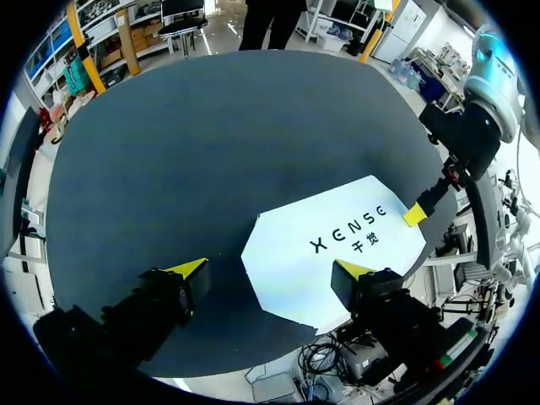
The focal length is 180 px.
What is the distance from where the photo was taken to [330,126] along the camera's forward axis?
32.2 cm

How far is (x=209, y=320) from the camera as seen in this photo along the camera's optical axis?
187 millimetres

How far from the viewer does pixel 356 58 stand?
2139 mm

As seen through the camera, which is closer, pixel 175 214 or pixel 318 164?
pixel 175 214

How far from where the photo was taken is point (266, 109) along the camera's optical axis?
0.310 metres

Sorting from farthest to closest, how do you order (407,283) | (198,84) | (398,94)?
(407,283)
(398,94)
(198,84)

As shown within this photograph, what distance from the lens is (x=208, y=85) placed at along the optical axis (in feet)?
1.025

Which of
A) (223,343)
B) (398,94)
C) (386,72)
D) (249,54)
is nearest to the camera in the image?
(223,343)

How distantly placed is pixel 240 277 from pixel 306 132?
0.263 m

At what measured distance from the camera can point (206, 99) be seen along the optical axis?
298 millimetres

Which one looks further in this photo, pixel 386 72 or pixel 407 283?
pixel 386 72

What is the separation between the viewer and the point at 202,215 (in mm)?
231

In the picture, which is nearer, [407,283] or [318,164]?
[318,164]

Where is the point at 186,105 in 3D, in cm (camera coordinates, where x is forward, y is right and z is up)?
(28.7, -16.8, 18.3)

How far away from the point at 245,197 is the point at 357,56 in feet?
11.973

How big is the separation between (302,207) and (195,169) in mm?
166

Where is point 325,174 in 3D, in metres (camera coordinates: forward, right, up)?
(0.282, 0.088, 0.040)

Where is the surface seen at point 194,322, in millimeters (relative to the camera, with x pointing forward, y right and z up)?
(182, -104, -169)

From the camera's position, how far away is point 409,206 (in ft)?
0.983

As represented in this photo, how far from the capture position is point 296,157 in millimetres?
284

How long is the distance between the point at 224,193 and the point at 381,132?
0.381 metres

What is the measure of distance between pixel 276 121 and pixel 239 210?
175mm

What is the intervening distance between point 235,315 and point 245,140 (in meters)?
0.262
